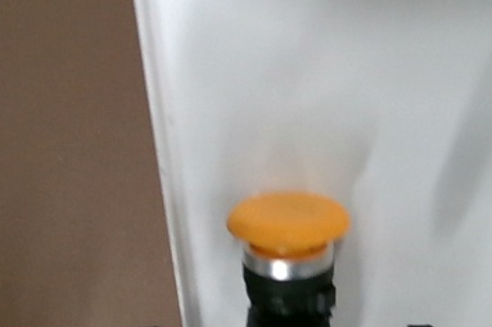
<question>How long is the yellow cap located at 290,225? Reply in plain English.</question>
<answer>At full length, the yellow cap located at 290,225 measures close to 1.6 inches.</answer>
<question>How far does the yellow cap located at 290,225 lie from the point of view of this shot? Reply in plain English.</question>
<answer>The distance between the lens and the yellow cap located at 290,225 is 6.9 inches.</answer>
